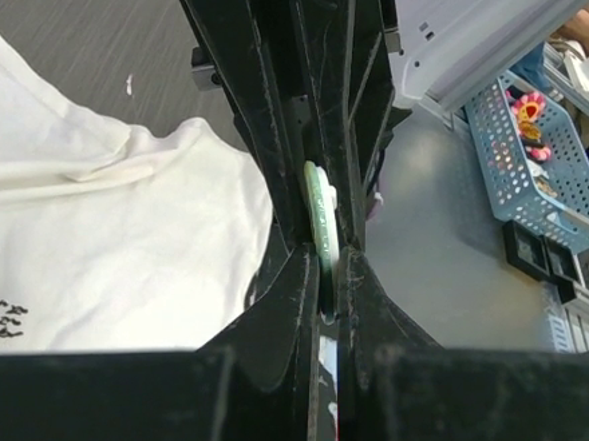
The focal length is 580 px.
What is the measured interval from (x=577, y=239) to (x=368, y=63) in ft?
2.587

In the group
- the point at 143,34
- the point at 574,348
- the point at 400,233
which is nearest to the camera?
the point at 143,34

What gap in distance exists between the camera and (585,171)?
936mm

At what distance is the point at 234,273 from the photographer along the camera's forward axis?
1.696 feet

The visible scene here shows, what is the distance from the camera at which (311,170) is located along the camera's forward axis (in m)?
0.153

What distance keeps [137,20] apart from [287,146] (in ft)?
1.696

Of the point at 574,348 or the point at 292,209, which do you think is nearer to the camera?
the point at 292,209

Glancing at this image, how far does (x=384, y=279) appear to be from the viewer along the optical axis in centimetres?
63.1

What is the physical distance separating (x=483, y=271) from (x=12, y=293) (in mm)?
561

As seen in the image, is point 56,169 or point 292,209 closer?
point 292,209

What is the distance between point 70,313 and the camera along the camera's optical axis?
418 millimetres

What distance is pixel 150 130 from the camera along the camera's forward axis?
546mm

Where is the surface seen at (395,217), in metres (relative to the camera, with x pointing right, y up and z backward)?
(0.124, 0.005, -0.701)

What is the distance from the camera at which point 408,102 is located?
0.532 m

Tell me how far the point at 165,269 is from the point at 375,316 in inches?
15.87

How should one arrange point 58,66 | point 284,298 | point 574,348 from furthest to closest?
point 574,348
point 58,66
point 284,298

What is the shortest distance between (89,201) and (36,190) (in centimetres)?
4.1

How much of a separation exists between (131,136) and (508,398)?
0.514 m

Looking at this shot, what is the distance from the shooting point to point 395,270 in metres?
0.650

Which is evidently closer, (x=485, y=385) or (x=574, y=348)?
(x=485, y=385)

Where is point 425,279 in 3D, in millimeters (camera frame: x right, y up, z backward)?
(153, -69, -671)

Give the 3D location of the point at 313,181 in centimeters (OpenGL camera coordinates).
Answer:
(0.5, 1.1, -15.2)

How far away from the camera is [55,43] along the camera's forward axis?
0.532m
